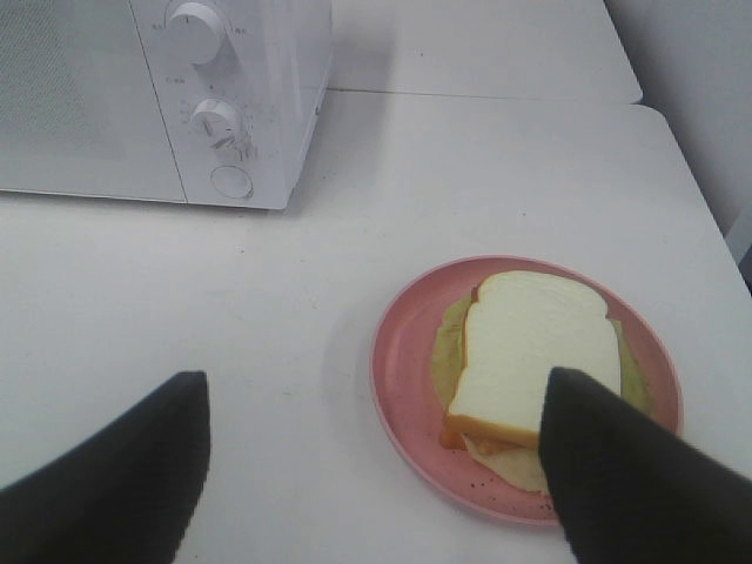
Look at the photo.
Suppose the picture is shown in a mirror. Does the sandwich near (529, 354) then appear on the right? No
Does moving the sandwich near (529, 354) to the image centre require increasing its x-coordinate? No
